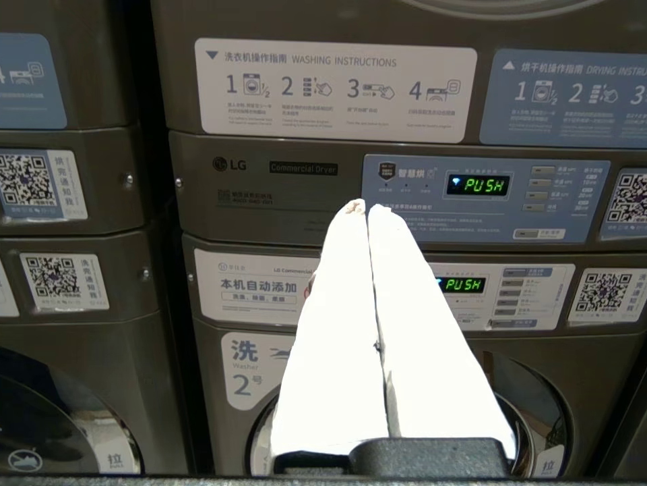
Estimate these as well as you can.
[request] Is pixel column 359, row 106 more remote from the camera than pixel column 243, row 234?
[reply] no
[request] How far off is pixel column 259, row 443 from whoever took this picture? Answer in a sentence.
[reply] I'd estimate 718 millimeters.
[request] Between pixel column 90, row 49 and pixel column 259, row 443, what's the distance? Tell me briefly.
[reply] Best guess: 606 millimeters.
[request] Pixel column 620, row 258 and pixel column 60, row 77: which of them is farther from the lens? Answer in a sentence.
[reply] Pixel column 620, row 258 sits farther back.
